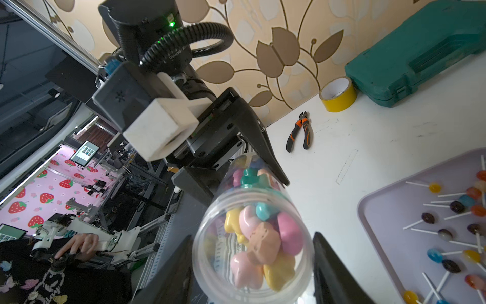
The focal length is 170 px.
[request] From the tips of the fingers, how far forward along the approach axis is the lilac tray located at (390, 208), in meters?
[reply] about 0.156 m
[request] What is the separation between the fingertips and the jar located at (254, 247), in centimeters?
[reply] about 0.3 cm
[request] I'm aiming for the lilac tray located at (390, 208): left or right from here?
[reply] right
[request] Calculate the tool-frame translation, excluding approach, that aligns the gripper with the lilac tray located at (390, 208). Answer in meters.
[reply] 0.242 m right; 0.126 m down
